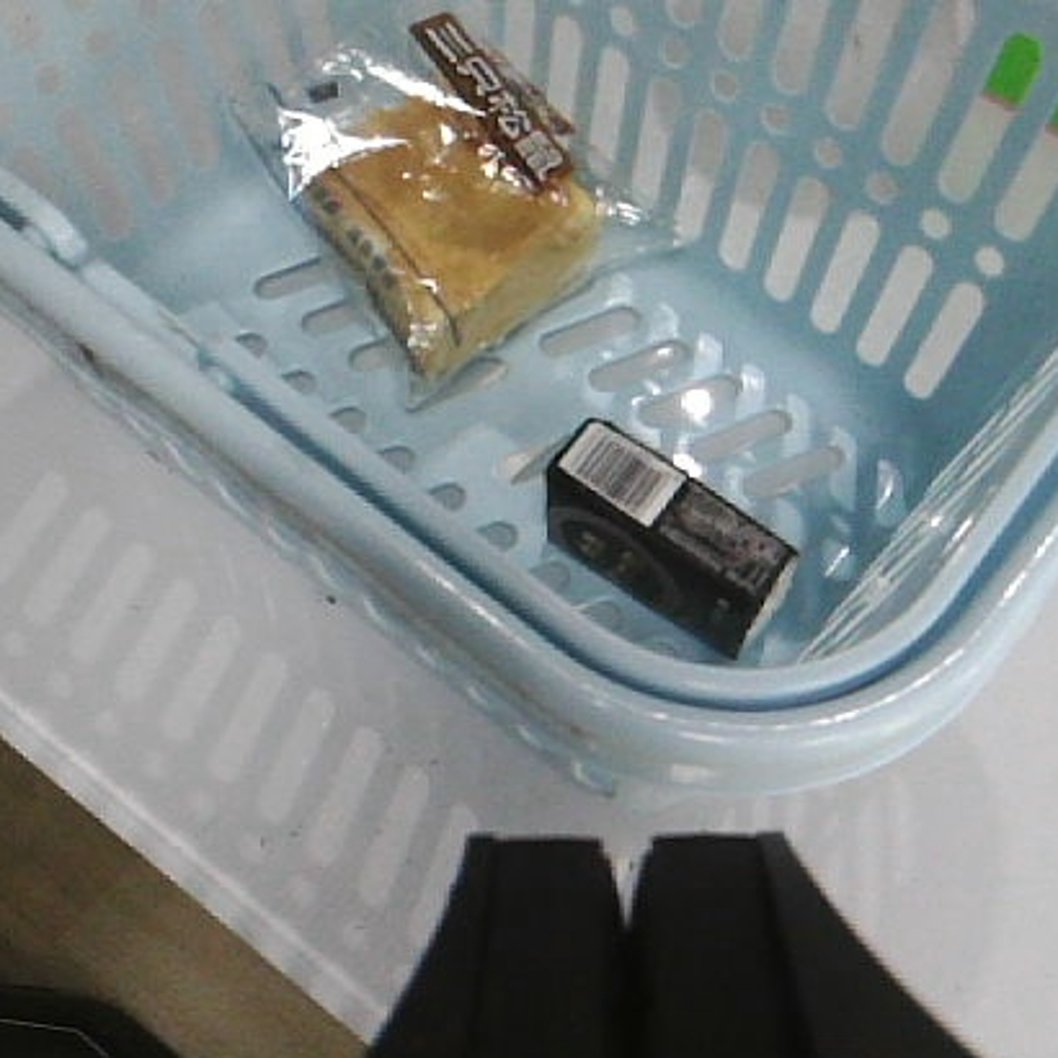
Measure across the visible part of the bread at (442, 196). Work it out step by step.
Real size ≈ 7.8 cm
Edge pixels: (382, 110), (527, 317)
Apparent size = sqrt((527 - 382)^2 + (317 - 110)^2) = 253 px
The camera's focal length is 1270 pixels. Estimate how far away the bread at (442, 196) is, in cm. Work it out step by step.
Depth = focal length * real size / apparent size = 1270 * 7.8 / 253 = 39.2 cm
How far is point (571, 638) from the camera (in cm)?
20.7
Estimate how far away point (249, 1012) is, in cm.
109.0
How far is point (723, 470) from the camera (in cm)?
42.5
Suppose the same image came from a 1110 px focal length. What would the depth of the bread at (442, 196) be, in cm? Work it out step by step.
Depth = focal length * real size / apparent size = 1110 * 7.8 / 253 = 34.2 cm
